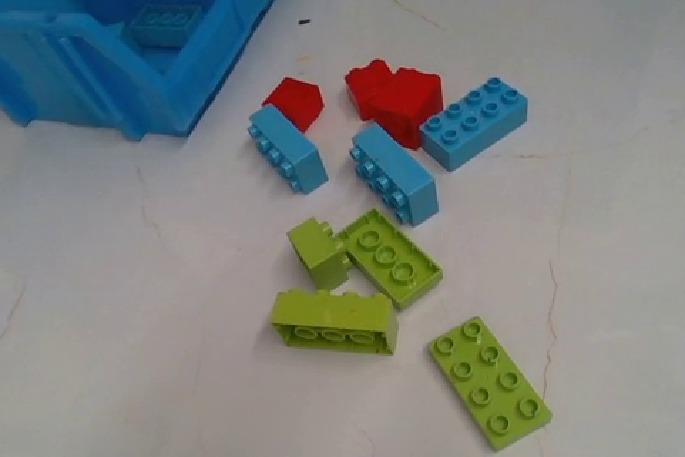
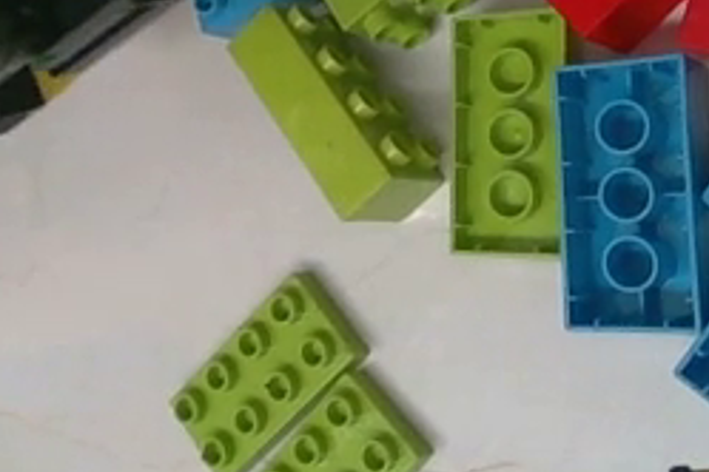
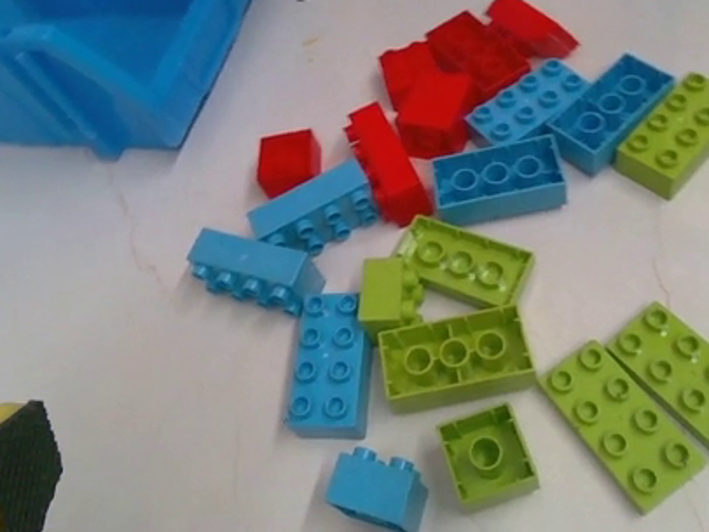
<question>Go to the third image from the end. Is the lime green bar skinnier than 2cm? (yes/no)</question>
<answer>no</answer>
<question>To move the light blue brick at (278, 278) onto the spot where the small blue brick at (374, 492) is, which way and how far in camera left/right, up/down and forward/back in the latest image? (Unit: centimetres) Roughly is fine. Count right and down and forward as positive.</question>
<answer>5, 7, -7</answer>
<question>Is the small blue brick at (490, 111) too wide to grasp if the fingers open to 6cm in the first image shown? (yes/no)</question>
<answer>no</answer>
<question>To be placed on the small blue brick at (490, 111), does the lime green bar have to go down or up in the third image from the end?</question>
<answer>up</answer>
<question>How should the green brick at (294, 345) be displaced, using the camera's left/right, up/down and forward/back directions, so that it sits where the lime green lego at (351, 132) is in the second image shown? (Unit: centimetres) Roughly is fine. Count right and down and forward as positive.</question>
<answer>1, -6, -3</answer>
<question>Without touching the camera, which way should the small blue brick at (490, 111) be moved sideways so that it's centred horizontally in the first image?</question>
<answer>left</answer>
